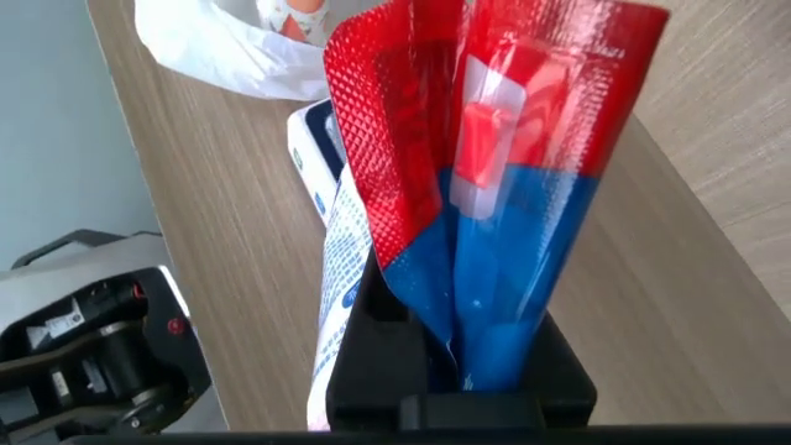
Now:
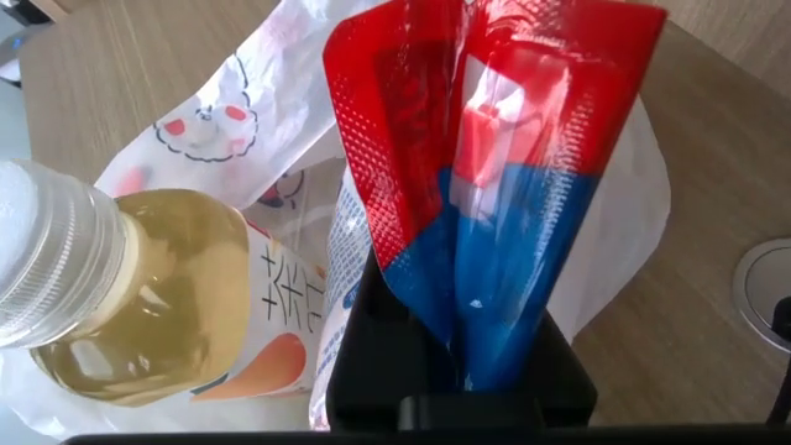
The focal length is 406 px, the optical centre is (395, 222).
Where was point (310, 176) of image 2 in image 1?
out of view
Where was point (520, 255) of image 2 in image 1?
on the gripper
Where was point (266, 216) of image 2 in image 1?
out of view
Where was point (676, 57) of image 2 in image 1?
out of view
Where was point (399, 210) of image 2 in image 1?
moved
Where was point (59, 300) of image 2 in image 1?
out of view
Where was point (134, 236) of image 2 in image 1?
out of view
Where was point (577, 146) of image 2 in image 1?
on the gripper
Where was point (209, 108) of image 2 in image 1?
out of view
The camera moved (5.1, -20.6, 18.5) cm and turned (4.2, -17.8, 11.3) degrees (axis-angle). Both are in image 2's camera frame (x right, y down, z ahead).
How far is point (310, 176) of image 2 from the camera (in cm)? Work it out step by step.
Same point in image 1: out of view, so can't triangulate
Estimated depth ≈ 25.5 cm
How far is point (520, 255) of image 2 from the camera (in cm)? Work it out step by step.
Same point in image 1: it moves with the camera, so can't triangulate
Estimated depth ≈ 5.9 cm
